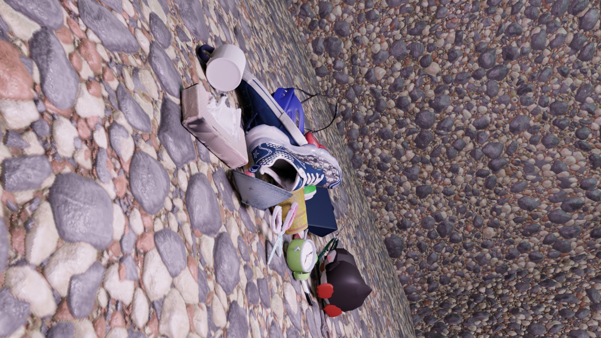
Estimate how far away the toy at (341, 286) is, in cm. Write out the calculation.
Edge pixels: (328, 250), (359, 306)
Actual size ≈ 17.9 cm
Size in the image = √((359 − 328)² + (306 − 250)²) = 64 px
Focal length ≈ 430 px
Distance = focal length × actual size ÷ size in the image = 430 × 17.9 ÷ 64 = 120.3 cm
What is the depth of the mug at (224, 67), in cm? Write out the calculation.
Edge pixels: (198, 56), (245, 56)
Actual size ≈ 10.7 cm
Size in the image = 245 − 198 = 47 px
Distance = focal length × actual size ÷ size in the image = 430 × 10.7 ÷ 47 = 97.9 cm
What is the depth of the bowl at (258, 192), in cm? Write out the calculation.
Edge pixels: (231, 171), (291, 196)
Actual size ≈ 13.5 cm
Size in the image = √((291 − 231)² + (196 − 171)²) = 65 px
Distance = focal length × actual size ÷ size in the image = 430 × 13.5 ÷ 65 = 89.3 cm
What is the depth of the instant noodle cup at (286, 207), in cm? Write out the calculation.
Edge pixels: (290, 191), (302, 231)
Actual size ≈ 10.2 cm
Size in the image = √((302 − 290)² + (231 − 191)²) = 42 px
Distance = focal length × actual size ÷ size in the image = 430 × 10.2 ÷ 42 = 104.4 cm
